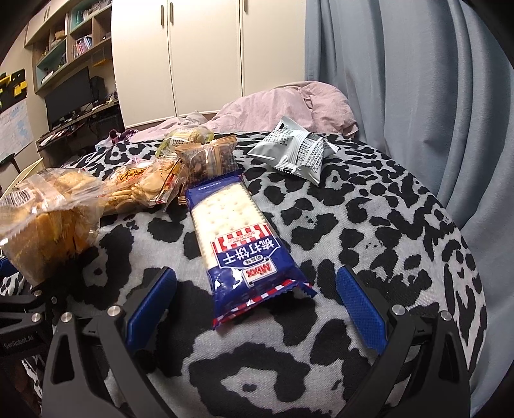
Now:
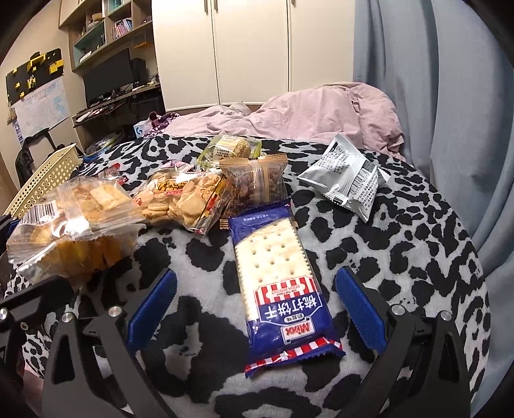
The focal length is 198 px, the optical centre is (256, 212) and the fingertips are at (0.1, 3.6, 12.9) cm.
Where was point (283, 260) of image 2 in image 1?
[237, 215]
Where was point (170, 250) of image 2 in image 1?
[133, 231]
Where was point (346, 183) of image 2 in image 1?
[293, 152]
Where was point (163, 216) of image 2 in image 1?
[127, 200]
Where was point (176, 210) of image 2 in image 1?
[138, 189]
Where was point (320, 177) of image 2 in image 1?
[268, 150]
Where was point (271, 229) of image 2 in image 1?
[224, 192]
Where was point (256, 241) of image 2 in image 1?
[210, 203]
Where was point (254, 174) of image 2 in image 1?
[206, 152]
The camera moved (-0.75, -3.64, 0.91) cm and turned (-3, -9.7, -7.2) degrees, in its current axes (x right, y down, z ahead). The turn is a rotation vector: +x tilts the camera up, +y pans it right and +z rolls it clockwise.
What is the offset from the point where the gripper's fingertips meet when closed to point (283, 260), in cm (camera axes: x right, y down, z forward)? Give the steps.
In image 1: (237, 215)
Lens distortion: small
With the camera's turn undone = (237, 215) rotated by (3, 9.7, 7.2) degrees = (271, 204)
Shift in y = 204 − 260 = -56 px
Pixels from centre = 204 − 212 = -8 px
Depth = (focal length × move down − pixels from centre × move ahead) ÷ shift = (198 × (-3.64) − (-8) × 0.91) ÷ (-56) = (-720.72 − (-7.28)) ÷ (-56) = -713.44 ÷ (-56) = 12.7 cm
Right of the camera = (x − centre x) × depth ÷ focal length = (283 − 256) × 12.7 ÷ 198 = 1.7 cm
Down from the camera = (y − centre y) × depth ÷ focal length = (260 − 212) × 12.7 ÷ 198 = 3.1 cm
Offset = (right, down, depth) − fingertips = (1.7, 3.1, 12.7) − (0.1, 3.6, 12.9) = (1.6, -0.5, -0.2) cm
Is that point where the fingertips would close? yes
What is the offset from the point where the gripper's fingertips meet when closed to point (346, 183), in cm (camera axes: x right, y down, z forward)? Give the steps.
In image 1: (293, 152)
Lens distortion: small
With the camera's turn undone = (293, 152) rotated by (3, 9.7, 7.2) degrees = (339, 145)
Shift in y = 145 − 183 = -38 px
Pixels from centre = 145 − 212 = -67 px
Depth = (focal length × move down − pixels from centre × move ahead) ÷ shift = (198 × (-3.64) − (-67) × 0.91) ÷ (-38) = (-720.72 − (-60.97)) ÷ (-38) = -659.75 ÷ (-38) = 17.4 cm
Right of the camera ≈ 8.6 cm
Down from the camera ≈ -2.8 cm
Offset = (right, down, depth) − fingertips = (8.6, -2.8, 17.4) − (0.1, 3.6, 12.9) = (8.5, -6.4, 4.5) cm
Is that point where the fingertips would close? no
